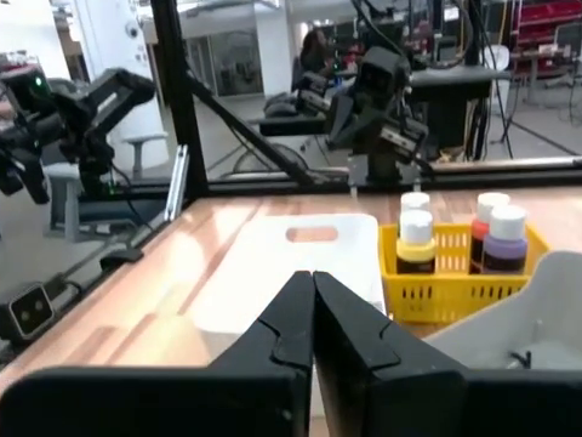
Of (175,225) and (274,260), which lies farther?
(175,225)

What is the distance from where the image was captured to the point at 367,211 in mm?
639

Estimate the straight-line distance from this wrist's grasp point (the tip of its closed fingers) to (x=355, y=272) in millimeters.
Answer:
331

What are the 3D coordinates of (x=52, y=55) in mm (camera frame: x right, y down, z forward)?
(-2888, -1976, 4650)

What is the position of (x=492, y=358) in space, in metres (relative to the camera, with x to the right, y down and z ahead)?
(0.156, 0.109, 0.310)

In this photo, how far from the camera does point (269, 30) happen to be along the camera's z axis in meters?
4.790

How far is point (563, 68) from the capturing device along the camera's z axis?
4.830 metres

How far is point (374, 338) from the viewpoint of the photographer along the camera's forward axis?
68 mm

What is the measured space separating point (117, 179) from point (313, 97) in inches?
21.13

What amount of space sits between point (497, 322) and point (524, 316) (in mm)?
32

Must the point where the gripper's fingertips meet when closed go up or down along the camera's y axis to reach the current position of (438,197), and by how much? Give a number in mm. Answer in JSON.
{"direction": "up", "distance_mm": 54}

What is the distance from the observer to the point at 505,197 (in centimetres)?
36.7

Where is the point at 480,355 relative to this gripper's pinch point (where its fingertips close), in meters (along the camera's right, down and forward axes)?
(0.136, 0.084, 0.191)

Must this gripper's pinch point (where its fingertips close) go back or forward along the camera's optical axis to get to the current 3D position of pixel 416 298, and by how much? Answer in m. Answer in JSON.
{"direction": "forward", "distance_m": 0.242}

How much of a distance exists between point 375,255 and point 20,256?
9.744 feet

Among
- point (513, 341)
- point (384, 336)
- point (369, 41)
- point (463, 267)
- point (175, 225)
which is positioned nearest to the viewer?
point (384, 336)

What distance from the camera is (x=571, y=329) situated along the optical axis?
0.314 m

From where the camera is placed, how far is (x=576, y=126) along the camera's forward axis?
4327 mm

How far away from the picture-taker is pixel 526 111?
5.257 m

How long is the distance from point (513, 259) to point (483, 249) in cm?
2.6

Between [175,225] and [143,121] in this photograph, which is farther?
[143,121]

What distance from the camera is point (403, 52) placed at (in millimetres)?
534

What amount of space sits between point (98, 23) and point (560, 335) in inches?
168.83

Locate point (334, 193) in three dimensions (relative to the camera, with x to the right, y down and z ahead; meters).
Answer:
(0.079, -0.046, 0.733)

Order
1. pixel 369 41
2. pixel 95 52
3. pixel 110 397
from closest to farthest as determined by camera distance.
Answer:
pixel 110 397 < pixel 369 41 < pixel 95 52

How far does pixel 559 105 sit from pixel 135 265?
580.2 centimetres

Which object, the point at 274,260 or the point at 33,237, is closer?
the point at 274,260
